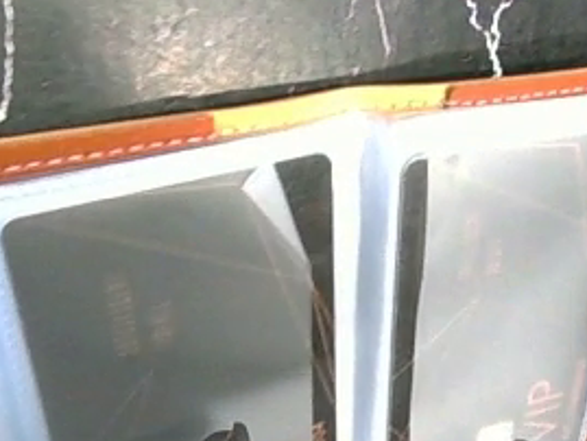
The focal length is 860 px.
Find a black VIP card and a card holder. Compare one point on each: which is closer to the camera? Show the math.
Black VIP card: at (175, 304), depth: about 14.0 cm
Card holder: at (385, 278), depth: about 16.1 cm
Comparison: 14.0 < 16.1
Answer: black VIP card
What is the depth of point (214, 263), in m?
0.140
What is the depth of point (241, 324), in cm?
14.9
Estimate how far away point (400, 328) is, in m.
0.168
